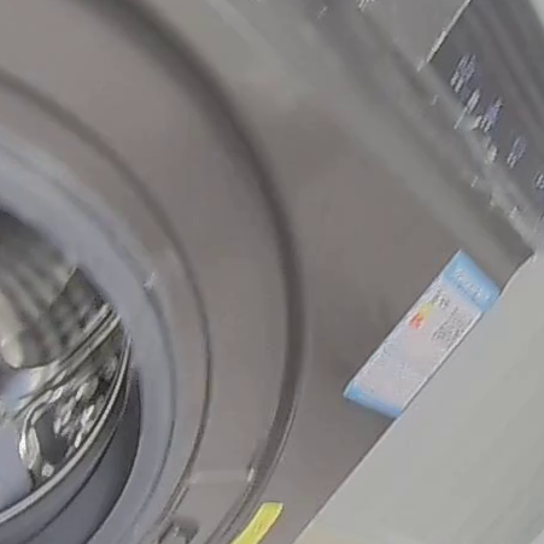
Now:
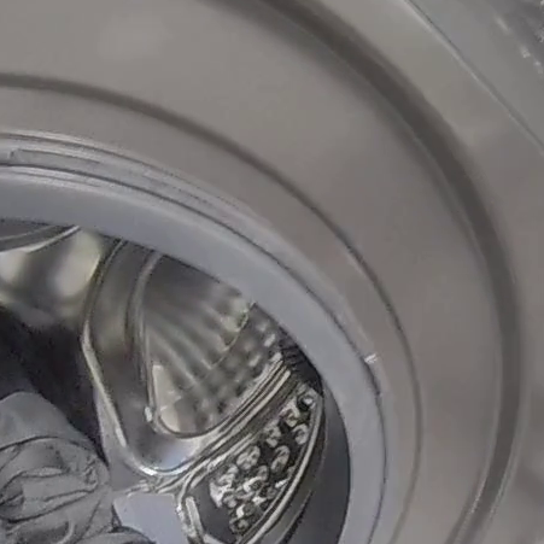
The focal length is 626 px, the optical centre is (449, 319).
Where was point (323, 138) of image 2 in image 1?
[105, 79]
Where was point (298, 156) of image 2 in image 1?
[82, 95]
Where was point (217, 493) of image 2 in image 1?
[57, 425]
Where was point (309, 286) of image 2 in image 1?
[96, 218]
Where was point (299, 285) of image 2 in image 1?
[87, 216]
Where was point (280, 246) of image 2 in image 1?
[65, 176]
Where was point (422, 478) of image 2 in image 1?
[219, 396]
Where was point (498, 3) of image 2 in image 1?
out of view
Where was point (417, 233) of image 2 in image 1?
[196, 167]
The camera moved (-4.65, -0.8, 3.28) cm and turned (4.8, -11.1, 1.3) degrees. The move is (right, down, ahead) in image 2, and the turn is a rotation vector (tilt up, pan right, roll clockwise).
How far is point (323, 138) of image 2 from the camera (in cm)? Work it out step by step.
In image 1: (105, 79)
Lens distortion: too large to triangulate
Depth by eye ≈ 21.1 cm
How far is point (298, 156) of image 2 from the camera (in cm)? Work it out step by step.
In image 1: (82, 95)
Lens distortion: too large to triangulate
Depth by eye ≈ 21.0 cm
